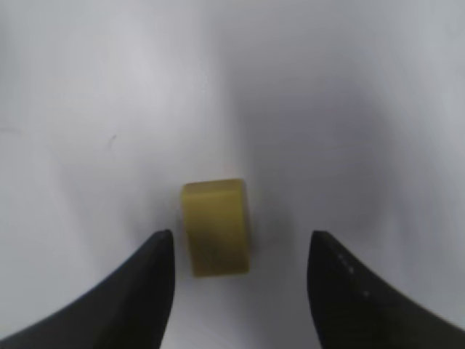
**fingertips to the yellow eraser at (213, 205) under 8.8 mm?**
No

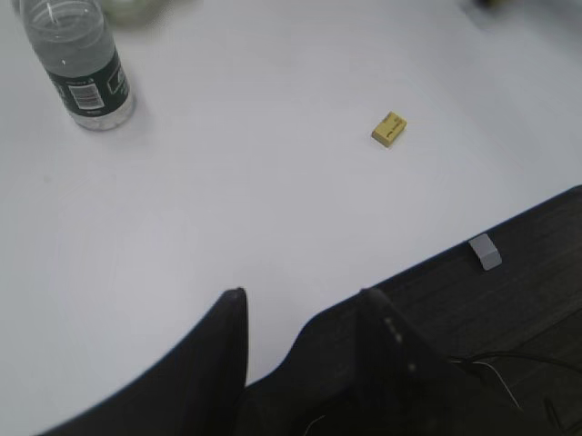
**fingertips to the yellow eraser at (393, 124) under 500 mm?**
Yes

